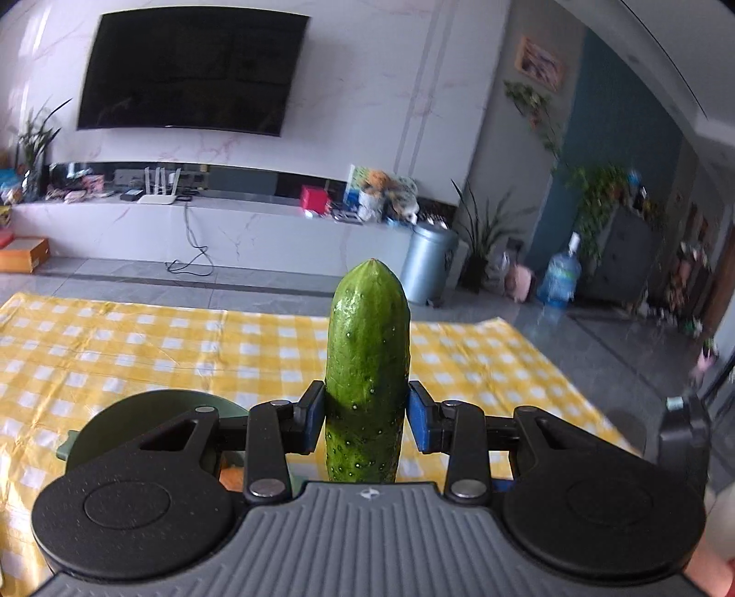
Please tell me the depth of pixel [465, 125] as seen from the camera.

1.868 meters

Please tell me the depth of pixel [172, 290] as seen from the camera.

1.333 meters

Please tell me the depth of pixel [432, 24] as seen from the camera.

1.488 meters

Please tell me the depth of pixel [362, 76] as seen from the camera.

1.578 meters

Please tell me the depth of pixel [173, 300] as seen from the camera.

1.266 meters

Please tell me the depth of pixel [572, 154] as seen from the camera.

2.102 meters

